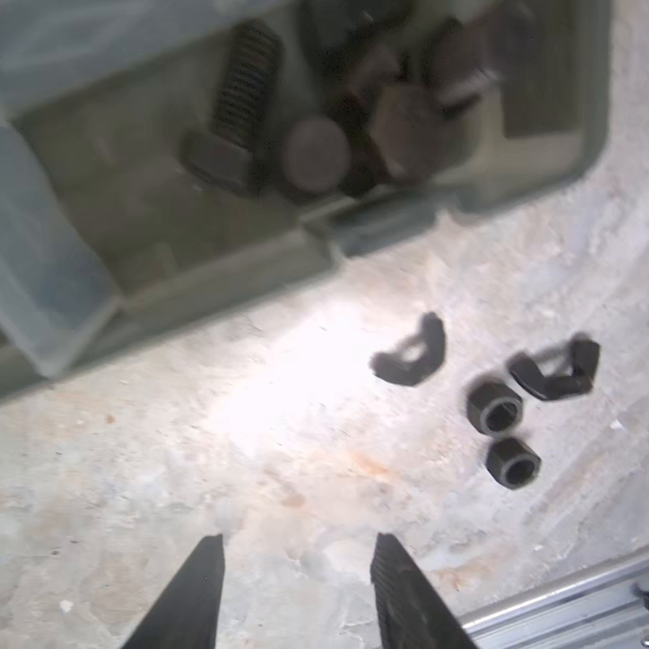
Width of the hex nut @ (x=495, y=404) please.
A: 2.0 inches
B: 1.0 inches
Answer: B
